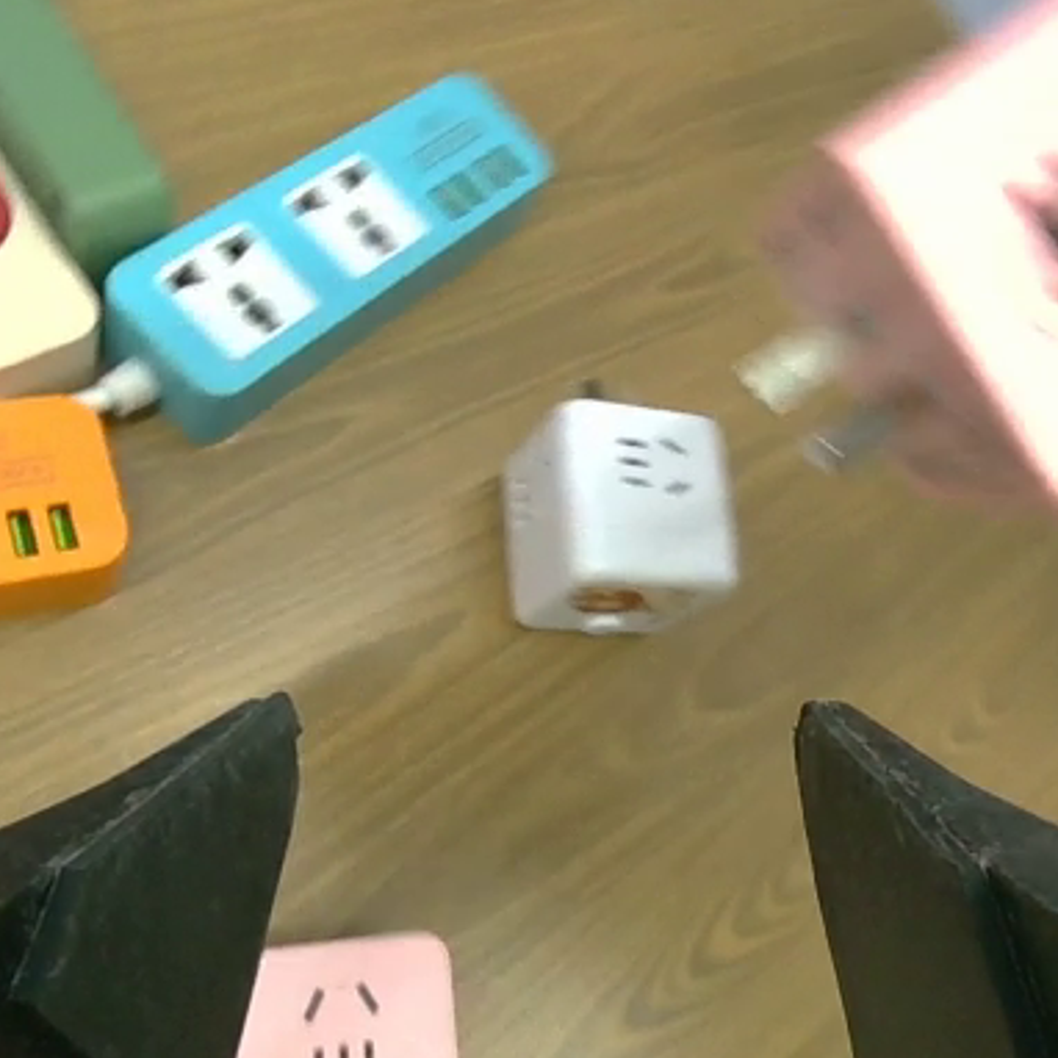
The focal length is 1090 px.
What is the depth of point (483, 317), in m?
0.39
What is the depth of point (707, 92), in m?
0.48
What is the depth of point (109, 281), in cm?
29.7
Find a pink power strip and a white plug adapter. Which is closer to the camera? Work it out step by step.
Pink power strip: pixel (350, 1031), depth ≈ 27.0 cm
White plug adapter: pixel (616, 497), depth ≈ 31.9 cm
Comparison: 27.0 < 31.9
Closer: pink power strip
